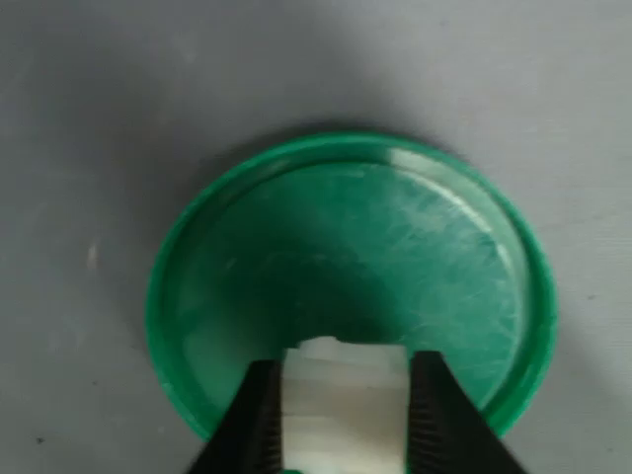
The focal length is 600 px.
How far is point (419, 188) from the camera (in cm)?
12.7
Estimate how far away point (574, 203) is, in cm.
12.8
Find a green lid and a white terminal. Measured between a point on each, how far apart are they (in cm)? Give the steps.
Green lid: at (434, 258), depth ≈ 13.2 cm
White terminal: at (343, 410), depth ≈ 11.3 cm
Difference across the image ≈ 3.5 cm
Depth difference = 13.2 - 11.3 = 1.9 cm
Straight-line distance = √(difference across the image² + depth difference²) = √(3.5² + 1.9²) = 4.0 cm
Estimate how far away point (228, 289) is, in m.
0.138
